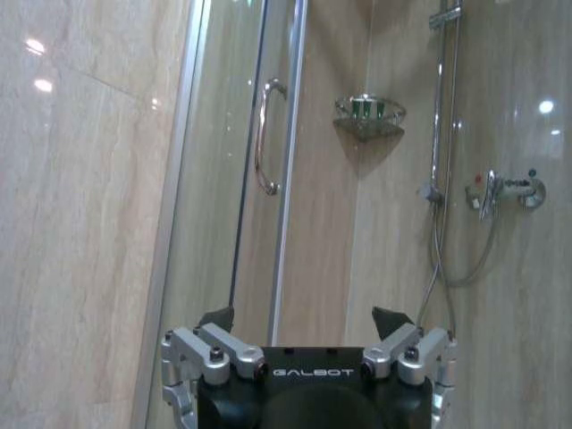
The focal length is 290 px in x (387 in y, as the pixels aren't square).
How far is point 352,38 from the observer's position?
1.353 m

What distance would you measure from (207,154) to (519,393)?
1.045m

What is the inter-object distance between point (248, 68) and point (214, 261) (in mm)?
506

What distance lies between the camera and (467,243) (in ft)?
3.231

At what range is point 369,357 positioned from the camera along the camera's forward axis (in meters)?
0.137

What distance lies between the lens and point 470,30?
107.8cm

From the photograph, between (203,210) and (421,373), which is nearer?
(421,373)

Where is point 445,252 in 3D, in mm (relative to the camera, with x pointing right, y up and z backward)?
(558, -94, -1033)

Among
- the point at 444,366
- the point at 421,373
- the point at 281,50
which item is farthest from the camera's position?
the point at 281,50

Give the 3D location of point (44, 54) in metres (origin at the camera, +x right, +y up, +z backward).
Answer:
(-0.549, 0.274, -0.654)

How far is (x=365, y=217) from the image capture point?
1305mm

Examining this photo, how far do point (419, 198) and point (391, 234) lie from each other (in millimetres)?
152

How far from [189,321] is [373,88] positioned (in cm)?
110.6

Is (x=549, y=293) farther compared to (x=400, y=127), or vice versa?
(x=400, y=127)

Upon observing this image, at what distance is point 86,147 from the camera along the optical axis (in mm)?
699

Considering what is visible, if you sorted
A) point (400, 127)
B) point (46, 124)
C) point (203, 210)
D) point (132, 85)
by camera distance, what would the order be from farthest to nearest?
point (400, 127)
point (203, 210)
point (132, 85)
point (46, 124)

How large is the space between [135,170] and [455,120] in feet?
3.534

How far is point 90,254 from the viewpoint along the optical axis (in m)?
0.704

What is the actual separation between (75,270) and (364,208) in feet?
3.497

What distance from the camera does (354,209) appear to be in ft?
4.413

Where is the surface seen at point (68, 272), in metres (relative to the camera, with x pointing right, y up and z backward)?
(-0.514, -0.096, -0.676)

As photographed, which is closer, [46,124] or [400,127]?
[46,124]

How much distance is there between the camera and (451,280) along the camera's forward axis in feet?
3.296
